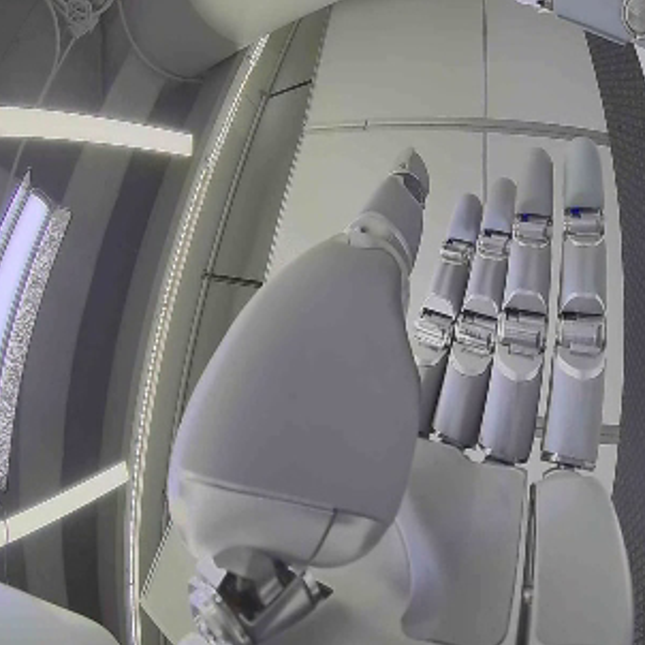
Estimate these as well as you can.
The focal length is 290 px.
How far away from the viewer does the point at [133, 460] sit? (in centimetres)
~143.0 cm

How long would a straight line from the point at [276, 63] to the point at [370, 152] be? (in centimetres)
~128.2 cm

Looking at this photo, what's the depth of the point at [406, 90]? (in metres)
~1.003 m

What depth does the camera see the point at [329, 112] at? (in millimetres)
~1197 mm

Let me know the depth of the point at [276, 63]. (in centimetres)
~174.9 cm

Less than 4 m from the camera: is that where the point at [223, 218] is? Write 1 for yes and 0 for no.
1

